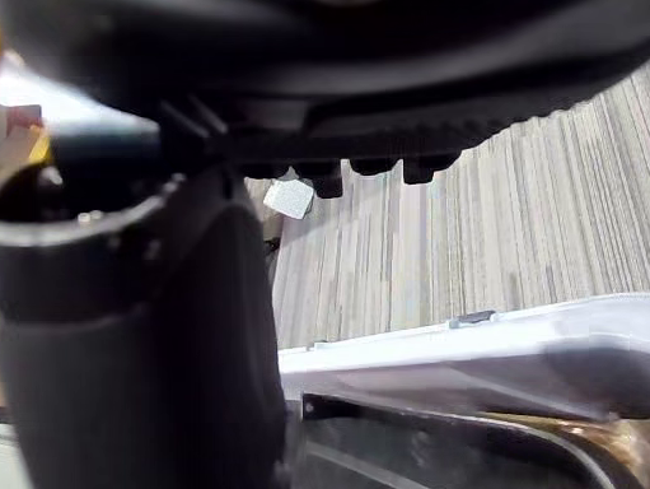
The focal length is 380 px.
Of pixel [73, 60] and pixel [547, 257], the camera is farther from pixel [547, 257].
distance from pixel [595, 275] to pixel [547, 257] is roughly 91 millimeters
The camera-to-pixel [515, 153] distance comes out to 900 millimeters.
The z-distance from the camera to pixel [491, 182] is 930 millimeters.
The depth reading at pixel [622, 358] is 164 millimeters.
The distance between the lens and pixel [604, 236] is 702 millimeters.
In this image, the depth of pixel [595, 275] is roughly 695 millimeters.
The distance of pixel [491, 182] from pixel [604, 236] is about 283 millimeters.
